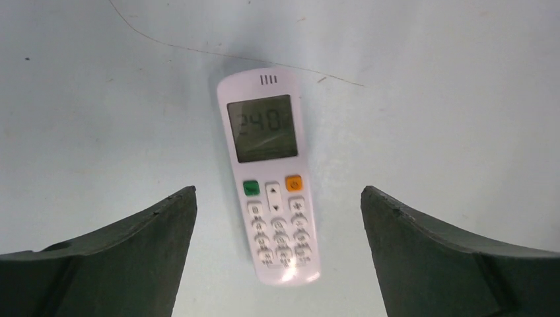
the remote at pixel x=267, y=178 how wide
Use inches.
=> 1.8 in.
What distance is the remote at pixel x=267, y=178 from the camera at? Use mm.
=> 172 mm.
